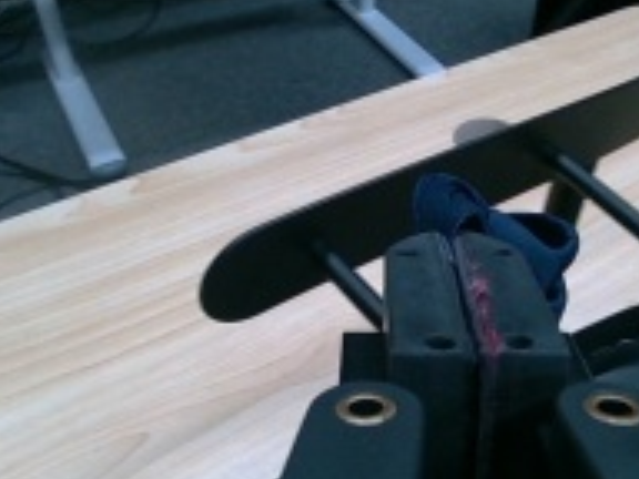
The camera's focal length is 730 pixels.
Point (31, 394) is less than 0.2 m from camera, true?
No

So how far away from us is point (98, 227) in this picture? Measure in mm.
426

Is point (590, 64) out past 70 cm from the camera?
No

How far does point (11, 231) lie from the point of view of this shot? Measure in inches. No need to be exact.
17

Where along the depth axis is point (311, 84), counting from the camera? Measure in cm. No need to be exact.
167

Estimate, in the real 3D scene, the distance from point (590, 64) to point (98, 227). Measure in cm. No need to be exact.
38

